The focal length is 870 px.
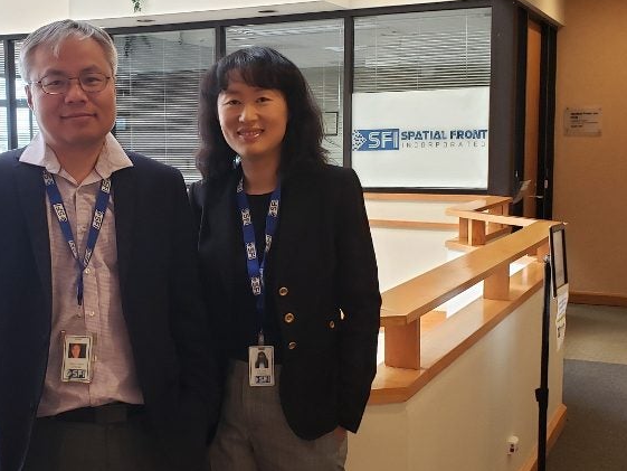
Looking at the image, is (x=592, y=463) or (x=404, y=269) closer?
(x=592, y=463)

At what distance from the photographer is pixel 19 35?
8.40 metres

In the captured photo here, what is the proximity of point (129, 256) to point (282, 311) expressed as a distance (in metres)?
0.41

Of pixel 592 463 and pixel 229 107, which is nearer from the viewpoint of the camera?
pixel 229 107

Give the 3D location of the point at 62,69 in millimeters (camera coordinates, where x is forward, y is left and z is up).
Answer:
(1645, 488, 322)

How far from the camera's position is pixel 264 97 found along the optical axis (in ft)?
6.39

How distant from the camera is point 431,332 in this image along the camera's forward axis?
10.8 ft

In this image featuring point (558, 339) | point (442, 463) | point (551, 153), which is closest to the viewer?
point (442, 463)

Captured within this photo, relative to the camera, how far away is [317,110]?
206cm

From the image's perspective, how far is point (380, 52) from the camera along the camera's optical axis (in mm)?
7230

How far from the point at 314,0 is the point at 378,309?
17.0 feet

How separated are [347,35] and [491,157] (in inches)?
60.6

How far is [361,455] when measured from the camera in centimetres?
256

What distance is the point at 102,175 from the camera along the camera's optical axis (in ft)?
5.67

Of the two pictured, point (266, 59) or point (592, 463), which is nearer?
point (266, 59)

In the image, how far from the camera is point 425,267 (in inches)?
287

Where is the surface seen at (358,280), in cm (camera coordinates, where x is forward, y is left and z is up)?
(198, -10, -10)

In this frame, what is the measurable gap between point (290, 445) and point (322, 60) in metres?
5.81

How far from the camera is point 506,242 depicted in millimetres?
4170

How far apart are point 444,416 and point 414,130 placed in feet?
14.8

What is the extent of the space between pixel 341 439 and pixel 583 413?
368 centimetres

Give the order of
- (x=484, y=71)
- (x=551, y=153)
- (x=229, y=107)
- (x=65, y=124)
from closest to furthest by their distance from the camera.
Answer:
(x=65, y=124) → (x=229, y=107) → (x=484, y=71) → (x=551, y=153)

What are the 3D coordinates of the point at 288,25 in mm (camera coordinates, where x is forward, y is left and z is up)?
(7446, 211, 1804)
